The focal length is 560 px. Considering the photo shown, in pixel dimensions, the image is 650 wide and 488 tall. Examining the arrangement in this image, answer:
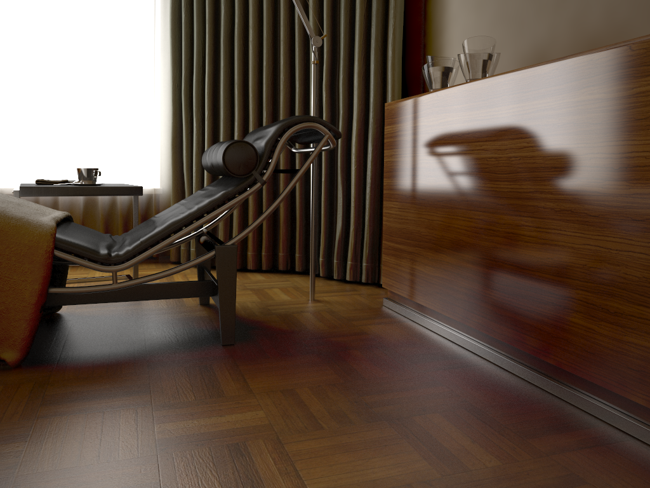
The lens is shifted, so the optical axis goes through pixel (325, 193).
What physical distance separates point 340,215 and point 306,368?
1.39 meters

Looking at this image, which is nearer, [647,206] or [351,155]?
[647,206]

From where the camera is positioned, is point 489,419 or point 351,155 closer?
point 489,419

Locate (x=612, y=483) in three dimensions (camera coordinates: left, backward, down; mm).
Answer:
(-552, -1075, 556)

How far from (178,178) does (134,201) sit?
0.73 metres

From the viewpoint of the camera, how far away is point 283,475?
3.58ft

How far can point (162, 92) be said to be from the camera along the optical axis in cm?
357

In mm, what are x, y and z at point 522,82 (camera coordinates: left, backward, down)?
(-566, -1606, -316)

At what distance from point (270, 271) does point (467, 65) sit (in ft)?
5.96

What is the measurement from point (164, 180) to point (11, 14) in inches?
51.0

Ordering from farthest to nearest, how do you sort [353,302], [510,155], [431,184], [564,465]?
[353,302], [431,184], [510,155], [564,465]

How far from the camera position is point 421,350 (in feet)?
6.16

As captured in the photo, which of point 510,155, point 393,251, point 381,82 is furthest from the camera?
point 381,82

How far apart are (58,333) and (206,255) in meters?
0.65

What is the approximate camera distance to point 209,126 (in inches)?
132

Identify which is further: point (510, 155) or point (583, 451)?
point (510, 155)

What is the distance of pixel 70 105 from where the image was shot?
3.40 metres

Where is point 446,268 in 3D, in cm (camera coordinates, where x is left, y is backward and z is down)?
(-43, -199, 27)

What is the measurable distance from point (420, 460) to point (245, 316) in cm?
125

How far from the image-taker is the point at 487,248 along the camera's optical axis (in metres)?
1.76

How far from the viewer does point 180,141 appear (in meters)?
3.53

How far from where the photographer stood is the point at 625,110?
50.2 inches

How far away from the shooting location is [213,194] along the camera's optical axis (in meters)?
2.02
